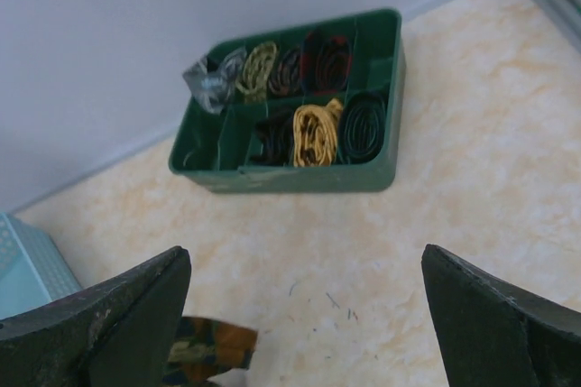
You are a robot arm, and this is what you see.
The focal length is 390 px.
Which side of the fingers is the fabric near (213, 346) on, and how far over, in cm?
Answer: 9 cm to the left
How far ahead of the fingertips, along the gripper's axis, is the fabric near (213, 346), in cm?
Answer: 5 cm
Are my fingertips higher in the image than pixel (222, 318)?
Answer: yes
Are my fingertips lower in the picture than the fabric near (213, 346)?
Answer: no
